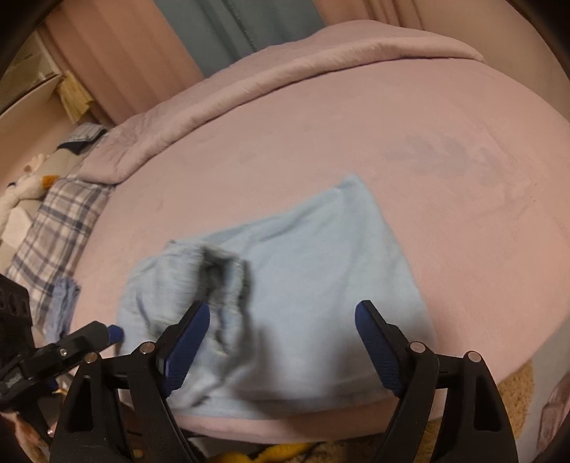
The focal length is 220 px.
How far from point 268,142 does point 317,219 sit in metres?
0.211

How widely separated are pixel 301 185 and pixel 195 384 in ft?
0.762

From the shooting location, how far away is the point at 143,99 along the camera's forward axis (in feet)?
3.404

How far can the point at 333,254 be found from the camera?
181mm

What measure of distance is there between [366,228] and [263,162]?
19.9cm

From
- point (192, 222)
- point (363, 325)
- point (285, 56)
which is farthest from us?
point (285, 56)

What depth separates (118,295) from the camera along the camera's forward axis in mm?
299

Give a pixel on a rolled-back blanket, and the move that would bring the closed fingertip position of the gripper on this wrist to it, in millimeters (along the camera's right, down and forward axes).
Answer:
[249, 86], offset (-97, -492, 379)

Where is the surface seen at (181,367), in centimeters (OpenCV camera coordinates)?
(-4.2, 5.1, 7.3)

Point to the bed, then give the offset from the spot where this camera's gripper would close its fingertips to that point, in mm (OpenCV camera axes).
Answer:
(445, 150), offset (188, -146, 58)

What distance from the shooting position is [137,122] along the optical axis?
898mm

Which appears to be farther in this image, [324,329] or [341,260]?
[341,260]

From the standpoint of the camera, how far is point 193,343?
89 mm

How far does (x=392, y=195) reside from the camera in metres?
0.188

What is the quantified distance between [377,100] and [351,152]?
0.168 metres

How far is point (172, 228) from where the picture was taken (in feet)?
1.056

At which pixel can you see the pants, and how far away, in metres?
(285, 296), 0.178 metres

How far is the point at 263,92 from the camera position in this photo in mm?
519

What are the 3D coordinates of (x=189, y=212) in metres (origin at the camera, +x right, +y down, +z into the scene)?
(-0.150, -0.051, 0.326)

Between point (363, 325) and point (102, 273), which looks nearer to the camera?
point (363, 325)
